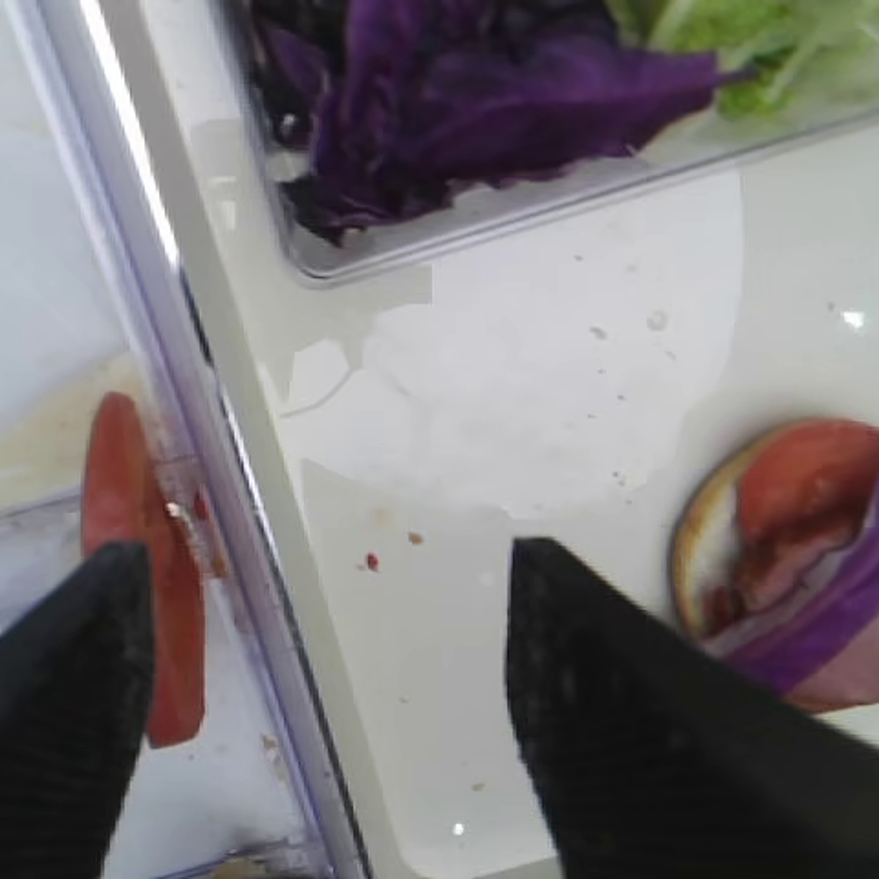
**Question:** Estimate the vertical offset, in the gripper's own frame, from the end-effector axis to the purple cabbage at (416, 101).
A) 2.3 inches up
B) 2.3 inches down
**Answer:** A) 2.3 inches up

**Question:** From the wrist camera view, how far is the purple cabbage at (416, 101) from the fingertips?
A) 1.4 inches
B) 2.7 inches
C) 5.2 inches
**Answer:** C) 5.2 inches

